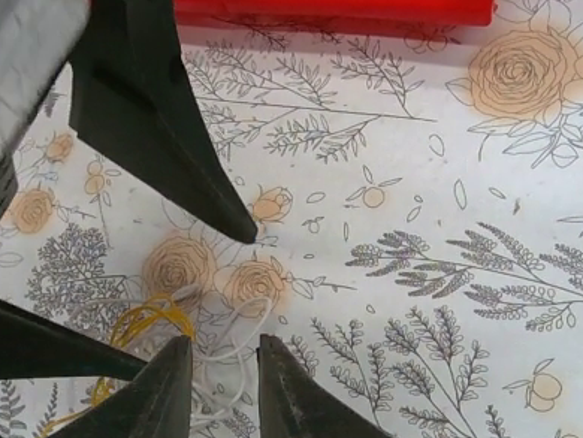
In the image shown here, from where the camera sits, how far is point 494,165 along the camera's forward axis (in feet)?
0.81

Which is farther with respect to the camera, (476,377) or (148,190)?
(148,190)

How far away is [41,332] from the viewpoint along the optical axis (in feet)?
0.46

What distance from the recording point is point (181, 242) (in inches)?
11.06

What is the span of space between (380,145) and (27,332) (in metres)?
0.17

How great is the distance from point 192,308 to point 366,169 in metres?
0.10

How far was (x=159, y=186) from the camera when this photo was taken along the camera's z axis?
0.675 ft

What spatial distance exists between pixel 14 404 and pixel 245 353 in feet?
0.43

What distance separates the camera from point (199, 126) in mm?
177

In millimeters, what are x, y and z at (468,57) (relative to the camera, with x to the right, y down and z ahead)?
(75, -68, 267)

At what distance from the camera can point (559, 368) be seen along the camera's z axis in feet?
0.70

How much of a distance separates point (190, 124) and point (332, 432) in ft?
0.37

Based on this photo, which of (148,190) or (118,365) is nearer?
(118,365)

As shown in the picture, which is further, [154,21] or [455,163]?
[455,163]

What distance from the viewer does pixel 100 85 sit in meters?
0.16

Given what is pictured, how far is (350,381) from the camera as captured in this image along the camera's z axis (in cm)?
23.3

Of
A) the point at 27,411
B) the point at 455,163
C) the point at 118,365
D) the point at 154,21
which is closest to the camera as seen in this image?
the point at 154,21

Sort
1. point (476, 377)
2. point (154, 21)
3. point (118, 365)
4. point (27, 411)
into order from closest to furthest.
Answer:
point (154, 21) < point (118, 365) < point (476, 377) < point (27, 411)

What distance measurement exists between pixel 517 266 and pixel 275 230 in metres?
0.10

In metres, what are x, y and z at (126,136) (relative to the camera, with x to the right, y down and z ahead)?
(-0.052, -0.026, 0.182)

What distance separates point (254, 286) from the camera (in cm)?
26.1

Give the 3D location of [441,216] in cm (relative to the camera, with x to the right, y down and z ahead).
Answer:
(6.0, -0.1, 24.6)

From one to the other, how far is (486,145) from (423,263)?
0.180 feet
